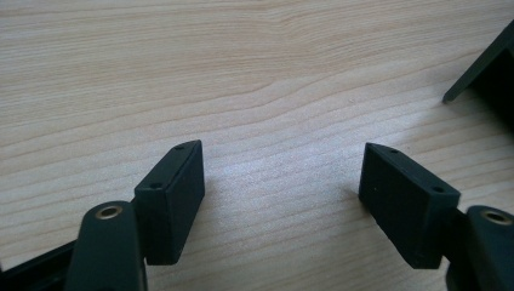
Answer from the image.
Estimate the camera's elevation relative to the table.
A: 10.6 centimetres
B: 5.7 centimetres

A

